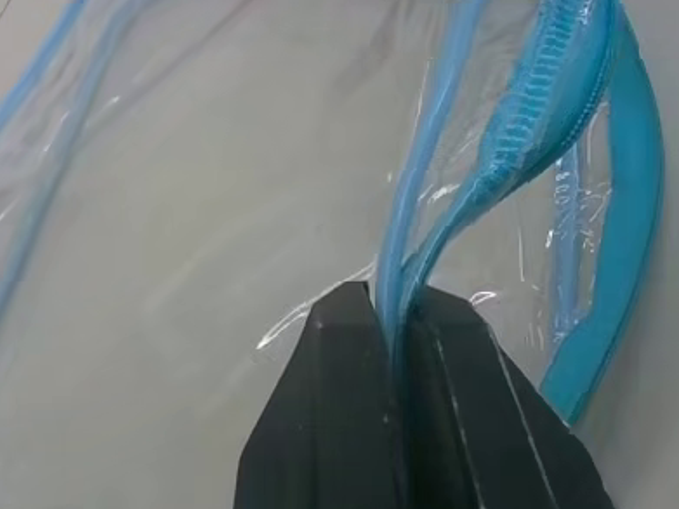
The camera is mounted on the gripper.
In the actual world, pixel (40, 226) is how far from pixel (544, 449)? Give it in inches. Reply in plain English. Measured point to point, pixel (40, 226) and pixel (544, 449) are 8.9 inches apart.
In three-dimensional space, how far apart are pixel (612, 461) and pixel (455, 398)? Give it in inches. Reply in plain English. As the crow flies, pixel (612, 461) to pixel (455, 398) is 3.7 inches.
Distance to pixel (561, 106) exceeds distance to pixel (544, 449) by how much? Give it in inches. Reply in plain English. Pixel (561, 106) sits deeper in the scene than pixel (544, 449), by 1.2 inches.
Pixel (455, 398) vs pixel (40, 226): is the first one nearer the camera? Return a boolean. True
Distance, pixel (389, 351) to pixel (561, 106)? Give it in inches. Reply in plain English. Pixel (389, 351) and pixel (561, 106) sit about 1.6 inches from each other.
